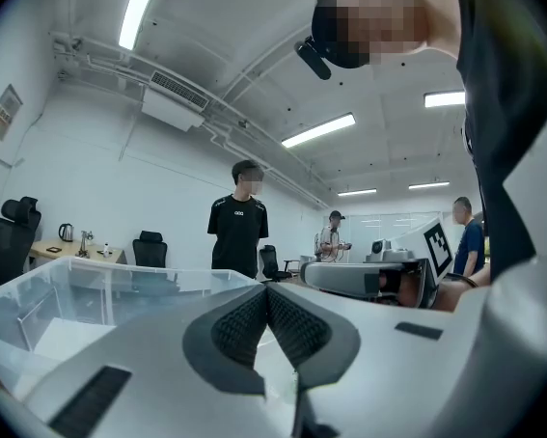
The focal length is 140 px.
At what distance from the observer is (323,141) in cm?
336.8

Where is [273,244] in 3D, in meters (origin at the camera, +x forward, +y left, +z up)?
(4.027, -0.002, -0.716)

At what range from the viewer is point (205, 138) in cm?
261.1

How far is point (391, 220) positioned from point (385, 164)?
6.466 ft

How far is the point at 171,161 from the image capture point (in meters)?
2.15

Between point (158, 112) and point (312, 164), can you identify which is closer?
point (158, 112)

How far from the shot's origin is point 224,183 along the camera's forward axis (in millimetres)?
2992

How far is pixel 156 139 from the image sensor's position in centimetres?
190.6

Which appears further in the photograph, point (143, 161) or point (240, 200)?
point (143, 161)

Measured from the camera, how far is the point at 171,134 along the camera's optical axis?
2.09 metres

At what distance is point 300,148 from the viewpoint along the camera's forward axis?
3788 millimetres

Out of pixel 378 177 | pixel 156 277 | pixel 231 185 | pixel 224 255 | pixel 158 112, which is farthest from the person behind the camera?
pixel 378 177

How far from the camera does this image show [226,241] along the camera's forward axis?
115.2 centimetres

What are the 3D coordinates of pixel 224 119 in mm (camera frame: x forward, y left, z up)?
(2268, 902, 1853)

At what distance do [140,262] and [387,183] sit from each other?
24.195ft

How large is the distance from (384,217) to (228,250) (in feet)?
18.40

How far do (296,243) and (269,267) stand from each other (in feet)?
5.63

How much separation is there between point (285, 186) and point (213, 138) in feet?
8.95

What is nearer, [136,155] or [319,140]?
[136,155]

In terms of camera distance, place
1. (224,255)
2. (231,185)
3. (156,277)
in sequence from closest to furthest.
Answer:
(156,277), (224,255), (231,185)

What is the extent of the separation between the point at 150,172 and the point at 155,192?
362 mm

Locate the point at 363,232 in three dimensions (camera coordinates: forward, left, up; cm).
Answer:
(490.5, -329.2, -53.8)

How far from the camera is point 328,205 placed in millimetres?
5943
